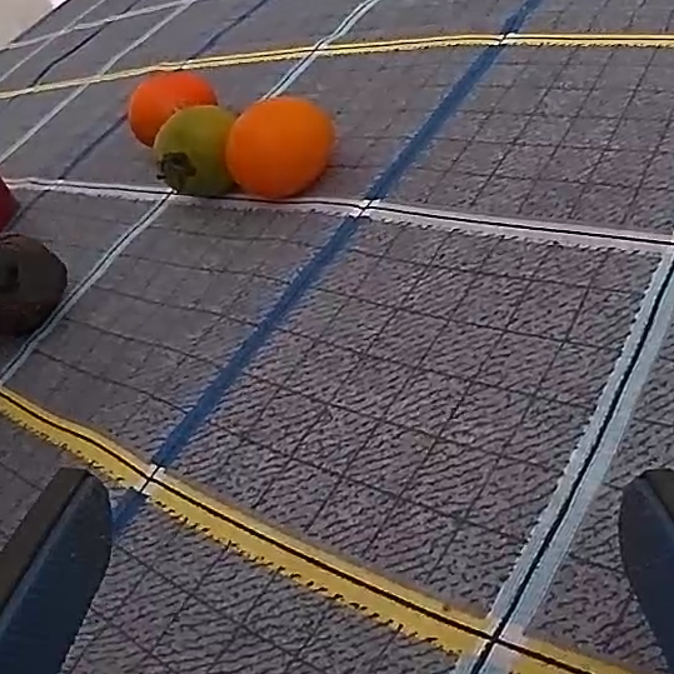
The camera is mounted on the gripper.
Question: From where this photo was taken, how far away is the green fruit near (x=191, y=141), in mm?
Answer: Roughly 278 millimeters.

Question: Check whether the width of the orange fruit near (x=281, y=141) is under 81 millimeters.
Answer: Yep.

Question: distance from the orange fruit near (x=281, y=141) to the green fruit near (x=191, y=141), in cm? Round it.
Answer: Roughly 4 centimeters.

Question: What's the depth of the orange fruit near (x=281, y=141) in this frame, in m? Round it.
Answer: Roughly 0.26 meters.

